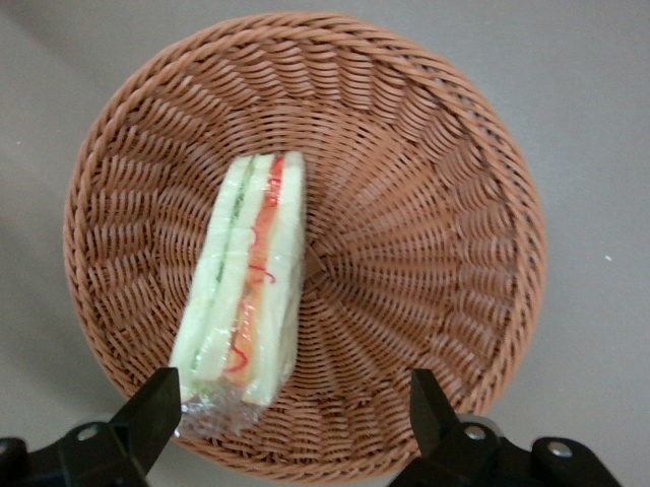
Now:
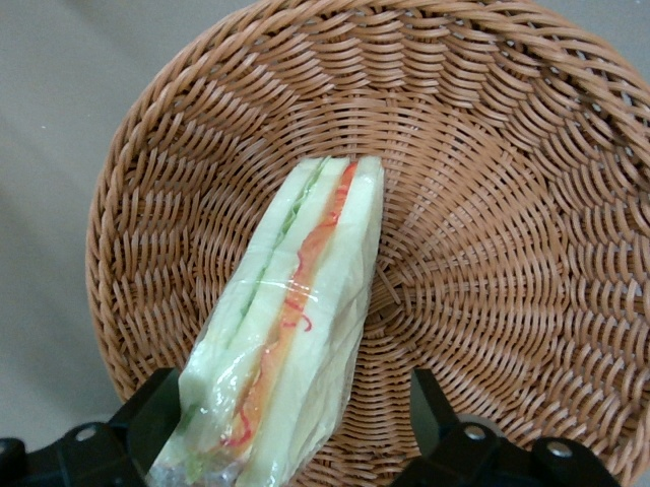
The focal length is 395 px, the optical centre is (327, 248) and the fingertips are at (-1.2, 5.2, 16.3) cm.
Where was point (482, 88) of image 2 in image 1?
[371, 94]
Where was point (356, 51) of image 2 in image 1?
[271, 70]
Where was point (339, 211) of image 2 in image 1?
[277, 194]
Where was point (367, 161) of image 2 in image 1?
[292, 155]
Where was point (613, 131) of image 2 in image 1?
[460, 124]
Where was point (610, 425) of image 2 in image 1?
[486, 349]
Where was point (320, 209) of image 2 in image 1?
[261, 195]
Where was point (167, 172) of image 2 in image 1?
[127, 175]
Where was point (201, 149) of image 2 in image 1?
[155, 154]
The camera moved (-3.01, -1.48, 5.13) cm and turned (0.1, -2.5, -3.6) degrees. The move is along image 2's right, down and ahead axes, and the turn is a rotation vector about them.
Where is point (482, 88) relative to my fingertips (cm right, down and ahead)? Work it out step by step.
Match in image 1: (371, 94)
Lens distortion: small
With the camera's turn undone = (371, 94) rotated by (-0.1, 2.5, 3.6) degrees = (398, 97)
Parallax in x = 398 - 482 = -84 px
Pixels from centre = 398 - 327 = 71 px
Depth = (focal length × move right - pixels from centre × move ahead) / parallax = (395 × (-3.01) - 71 × 5.13) / (-84) = (-1188.95 - 364.23) / (-84) = -1553.18 / (-84) = 18.5 cm
Right of the camera = (x - centre x) × depth / focal length = (482 - 327) × 18.5 / 395 = 7.3 cm
Down from the camera = (y - centre y) × depth / focal length = (88 - 248) × 18.5 / 395 = -7.5 cm
From the fingertips = (right, down, depth) - fingertips = (7.3, -7.5, 18.5) - (-1.2, 5.2, 16.3) = (8.5, -12.7, 2.2) cm
Is that point where the fingertips would close? no
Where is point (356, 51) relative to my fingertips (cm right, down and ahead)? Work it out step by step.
Match in image 1: (271, 70)
Lens distortion: small
With the camera's turn undone = (271, 70) rotated by (-0.1, 2.5, 3.6) degrees = (300, 69)
Parallax in x = 300 - 356 = -56 px
Pixels from centre = 300 - 327 = -27 px
Depth = (focal length × move right - pixels from centre × move ahead) / parallax = (395 × (-3.01) - (-27) × 5.13) / (-56) = (-1188.95 - (-138.51)) / (-56) = -1050.44 / (-56) = 18.8 cm
Right of the camera = (x - centre x) × depth / focal length = (356 - 327) × 18.8 / 395 = 1.4 cm
Down from the camera = (y - centre y) × depth / focal length = (51 - 248) × 18.8 / 395 = -9.4 cm
From the fingertips = (right, down, depth) - fingertips = (1.4, -9.4, 18.8) - (-1.2, 5.2, 16.3) = (2.6, -14.6, 2.5) cm
Is that point where the fingertips would close? no
